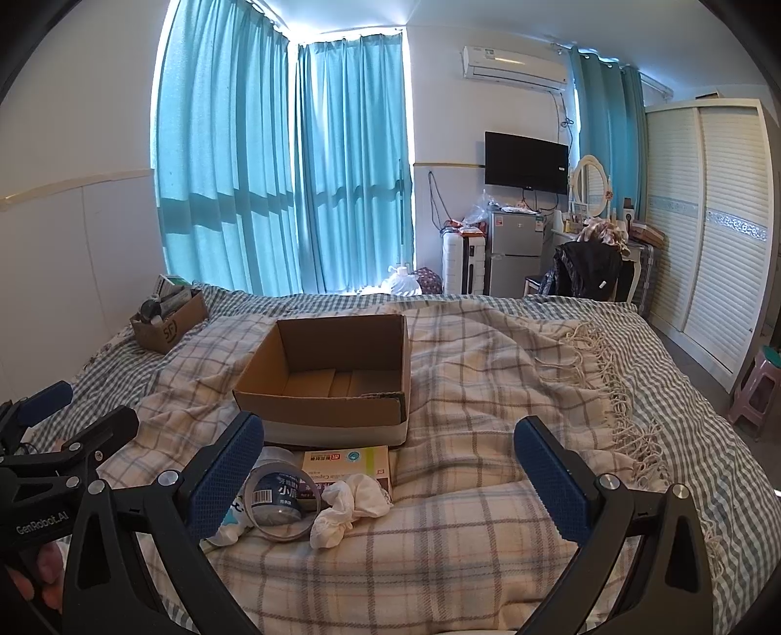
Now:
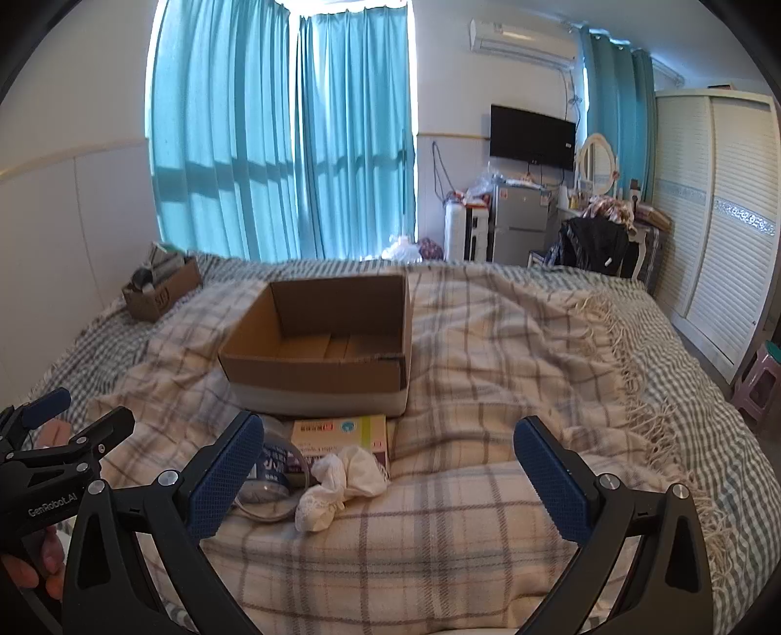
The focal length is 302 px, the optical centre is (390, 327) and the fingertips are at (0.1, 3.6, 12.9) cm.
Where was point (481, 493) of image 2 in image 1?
[473, 513]
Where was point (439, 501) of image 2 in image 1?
[435, 520]
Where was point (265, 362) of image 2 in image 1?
[278, 399]
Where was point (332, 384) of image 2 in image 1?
[339, 419]
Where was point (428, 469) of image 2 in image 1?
[426, 493]
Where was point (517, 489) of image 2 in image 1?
[506, 508]
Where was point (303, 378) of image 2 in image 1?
[312, 414]
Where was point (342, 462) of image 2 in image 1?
[350, 488]
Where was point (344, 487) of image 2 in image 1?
[353, 509]
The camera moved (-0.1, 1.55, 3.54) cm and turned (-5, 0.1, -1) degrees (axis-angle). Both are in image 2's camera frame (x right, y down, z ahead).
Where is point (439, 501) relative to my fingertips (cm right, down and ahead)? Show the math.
Match in image 1: (435, 520)
Lens distortion: too large to triangulate
Depth: about 21.0 cm
Right of the camera: about 3.9 cm
Down from the camera: about 13.9 cm
Offset = (right, down, depth) - fingertips = (3.9, 13.9, 21.0) - (0.1, 3.6, 12.9) = (3.8, 10.3, 8.1) cm
Between the fingers? no
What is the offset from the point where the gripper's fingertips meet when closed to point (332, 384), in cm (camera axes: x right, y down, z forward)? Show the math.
Match in image 1: (339, 419)
Lens distortion: small
Corrected for the turn = (339, 419) rotated by (5, -0.1, 1) degrees = (338, 390)
Parallax in x = 338 - 332 = 6 px, too small to triangulate
Depth: about 31.4 cm
Right of the camera = (x - centre x) * depth / focal length = (332 - 390) * 31.4 / 302 = -6.0 cm
Down from the camera = (y - centre y) * depth / focal length = (384 - 327) * 31.4 / 302 = 5.9 cm
Offset = (right, down, depth) - fingertips = (-6.0, 5.9, 31.4) - (0.1, 3.6, 12.9) = (-6.1, 2.3, 18.5) cm
Between the fingers? no
